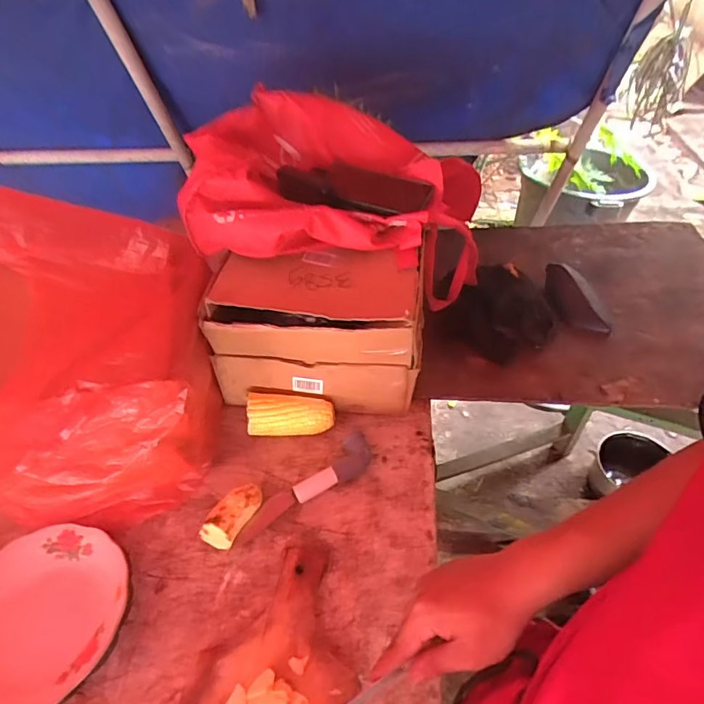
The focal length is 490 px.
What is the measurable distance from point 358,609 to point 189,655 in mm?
173

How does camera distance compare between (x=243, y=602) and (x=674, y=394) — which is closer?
(x=243, y=602)

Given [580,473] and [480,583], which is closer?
[480,583]

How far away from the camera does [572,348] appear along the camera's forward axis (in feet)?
2.457

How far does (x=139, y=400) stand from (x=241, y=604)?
24.1 centimetres

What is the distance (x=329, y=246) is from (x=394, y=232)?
9.2 centimetres

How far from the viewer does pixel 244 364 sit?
0.632 meters

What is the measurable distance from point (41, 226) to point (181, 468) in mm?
306

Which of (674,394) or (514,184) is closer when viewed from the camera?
(674,394)

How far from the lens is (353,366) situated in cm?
61.6

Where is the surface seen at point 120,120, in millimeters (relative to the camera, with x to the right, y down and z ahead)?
(-554, -554, 1172)

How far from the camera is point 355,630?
19.49 inches

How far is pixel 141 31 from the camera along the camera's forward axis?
0.932 m

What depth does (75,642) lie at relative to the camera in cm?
47.4

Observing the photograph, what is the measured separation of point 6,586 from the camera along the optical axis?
513 mm

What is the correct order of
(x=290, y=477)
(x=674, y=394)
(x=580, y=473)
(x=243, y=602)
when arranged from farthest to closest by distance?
(x=580, y=473) → (x=674, y=394) → (x=290, y=477) → (x=243, y=602)

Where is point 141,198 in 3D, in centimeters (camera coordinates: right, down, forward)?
(-63.0, -46.0, 146.7)

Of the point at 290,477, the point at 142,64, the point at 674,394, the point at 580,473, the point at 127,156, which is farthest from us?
the point at 580,473

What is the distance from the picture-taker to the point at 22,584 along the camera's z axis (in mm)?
516

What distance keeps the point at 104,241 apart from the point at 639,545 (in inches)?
24.20

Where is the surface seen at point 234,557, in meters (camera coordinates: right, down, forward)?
(-0.132, 0.230, 0.549)

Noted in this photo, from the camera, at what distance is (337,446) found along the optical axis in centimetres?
65.0

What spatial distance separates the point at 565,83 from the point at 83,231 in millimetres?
920
